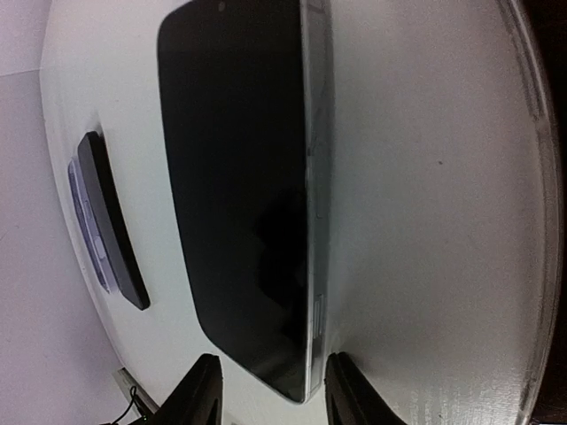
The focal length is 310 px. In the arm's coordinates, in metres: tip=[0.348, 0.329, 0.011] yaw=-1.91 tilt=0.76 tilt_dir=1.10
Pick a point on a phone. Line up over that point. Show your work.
Phone: at (244, 66)
Going straight down, the gripper lands at: (289, 356)
Offset right in the image ~ -0.016 m
Offset up in the image ~ 0.092 m
Image right, in the arm's axes = (cos(yaw), sin(yaw)) = (cos(-1.91), sin(-1.91)) = (-0.333, -0.943)
Image up, in the arm's axes = (-sin(yaw), cos(yaw)) = (0.943, -0.333)
Move = offset right * image right + offset up * image up = -0.016 * (-0.333, -0.943) + 0.092 * (0.943, -0.333) = (0.092, -0.016) m
New position = tip + move = (0.348, 0.329) + (0.092, -0.016) = (0.440, 0.313) m
Length of the move = sqrt(0.092**2 + (-0.016)**2) = 0.093 m
Lined up already (within 0.02 m)? 0.093 >= 0.02, so no
